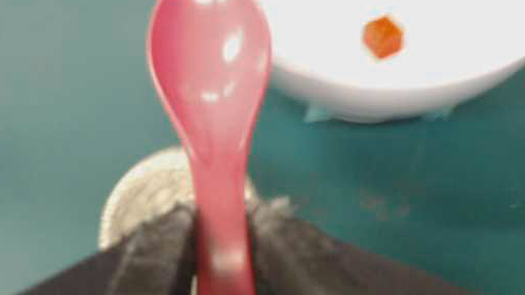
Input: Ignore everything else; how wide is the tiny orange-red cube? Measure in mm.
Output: It's about 15 mm across.
